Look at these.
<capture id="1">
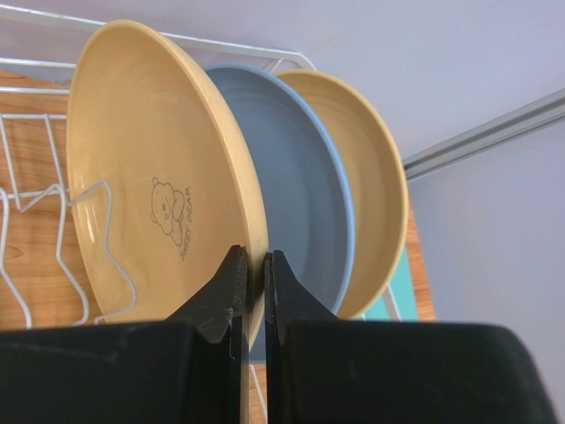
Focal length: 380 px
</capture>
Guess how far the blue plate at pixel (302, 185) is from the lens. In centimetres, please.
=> ~19.9 centimeters
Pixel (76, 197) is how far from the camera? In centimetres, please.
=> ~23.8 centimeters
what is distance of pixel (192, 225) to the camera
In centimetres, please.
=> ~17.3 centimeters
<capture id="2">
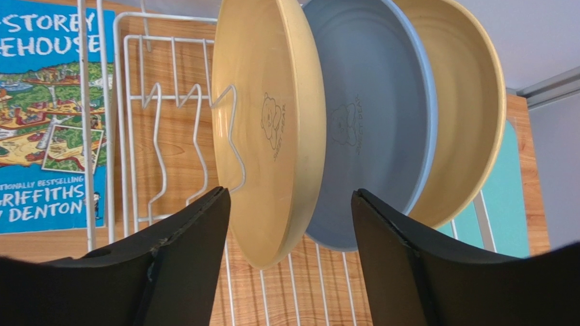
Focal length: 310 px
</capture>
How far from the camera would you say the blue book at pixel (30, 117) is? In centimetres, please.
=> ~24.8 centimeters
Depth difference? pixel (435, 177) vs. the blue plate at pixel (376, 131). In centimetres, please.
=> ~3.2 centimeters
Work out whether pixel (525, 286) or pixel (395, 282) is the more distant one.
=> pixel (395, 282)
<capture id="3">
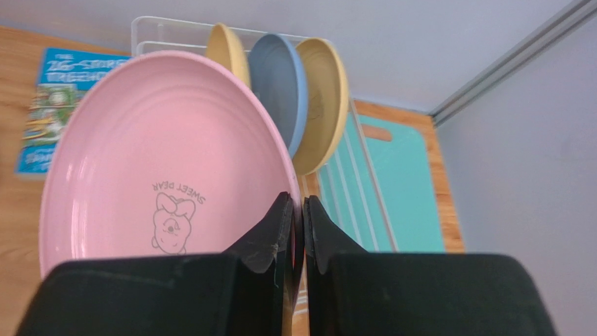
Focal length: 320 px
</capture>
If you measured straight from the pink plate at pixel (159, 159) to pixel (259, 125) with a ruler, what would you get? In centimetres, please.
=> ~7.9 centimeters
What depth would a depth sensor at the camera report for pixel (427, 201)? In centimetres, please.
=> ~62.0 centimeters
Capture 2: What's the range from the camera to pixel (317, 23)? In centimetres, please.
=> ~23.2 centimeters
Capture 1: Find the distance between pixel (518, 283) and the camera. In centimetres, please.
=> ~53.6 centimeters
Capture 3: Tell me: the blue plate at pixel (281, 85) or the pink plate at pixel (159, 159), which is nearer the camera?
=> the pink plate
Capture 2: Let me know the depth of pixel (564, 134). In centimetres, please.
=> ~49.0 centimeters
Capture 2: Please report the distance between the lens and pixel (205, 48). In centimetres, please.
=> ~33.2 centimeters
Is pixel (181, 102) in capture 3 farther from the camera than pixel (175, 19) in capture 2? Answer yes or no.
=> no
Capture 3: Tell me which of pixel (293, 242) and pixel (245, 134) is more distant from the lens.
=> pixel (245, 134)
